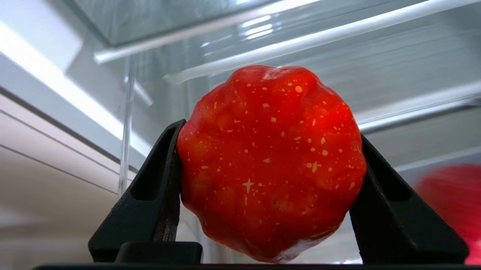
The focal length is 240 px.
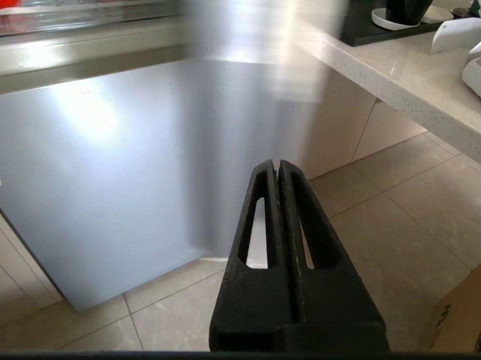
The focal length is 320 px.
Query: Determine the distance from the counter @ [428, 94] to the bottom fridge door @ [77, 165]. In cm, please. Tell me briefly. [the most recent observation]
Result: A straight line from the counter @ [428, 94] to the bottom fridge door @ [77, 165] would be 69.2cm long.
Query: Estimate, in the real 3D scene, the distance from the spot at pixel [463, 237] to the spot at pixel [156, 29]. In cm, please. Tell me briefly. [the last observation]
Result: The distance of the spot at pixel [463, 237] from the spot at pixel [156, 29] is about 151.1cm.
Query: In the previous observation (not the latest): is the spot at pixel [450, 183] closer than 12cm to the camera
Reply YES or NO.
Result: NO.
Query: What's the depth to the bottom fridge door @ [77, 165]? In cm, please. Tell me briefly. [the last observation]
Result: The bottom fridge door @ [77, 165] lies at roughly 70.5cm from the camera.
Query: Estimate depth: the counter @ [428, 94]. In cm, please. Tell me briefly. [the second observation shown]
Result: Relative to the camera, the counter @ [428, 94] sits at a depth of 52.1cm.
